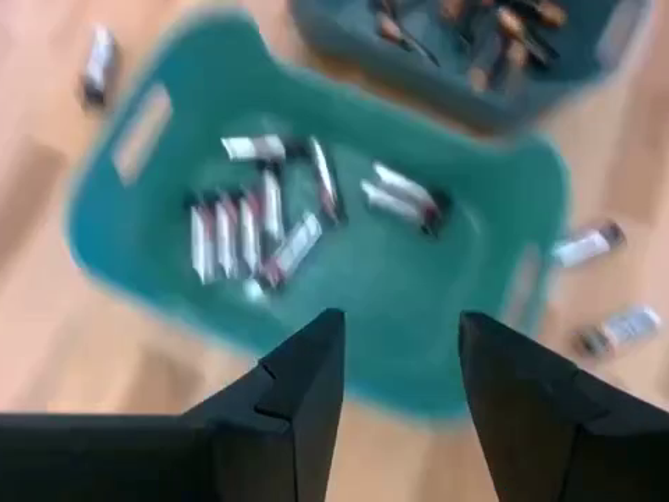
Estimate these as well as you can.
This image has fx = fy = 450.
**In this image, which is closer: point (x=434, y=320) or point (x=541, y=162)?**
point (x=541, y=162)

**What distance is point (x=237, y=73) from the camera at? No need to be exact. Say it as you would aloud.**
two hundred fifty-one millimetres

**Work out how far point (x=347, y=27) is from the camera's viewpoint. No need to be exact. Say it as you would aloud.**
two hundred fifty-three millimetres

